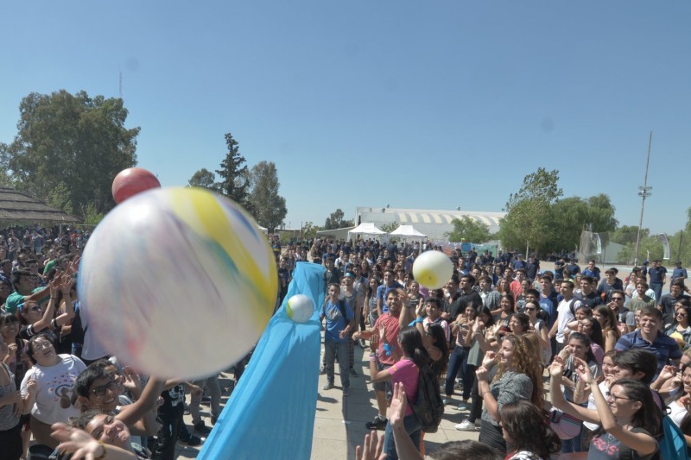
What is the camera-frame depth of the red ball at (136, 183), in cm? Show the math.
Opposite edges: (112, 195), (157, 177)
Physical span across the line of sight ≈ 35.1 cm
Span in the image = sqrt((157 - 112)^2 + (195 - 177)^2) = 48 px
Focal length ≈ 500 px
Depth = focal length * physical span / span in the image = 500 * 35.1 / 48 = 365.6 cm
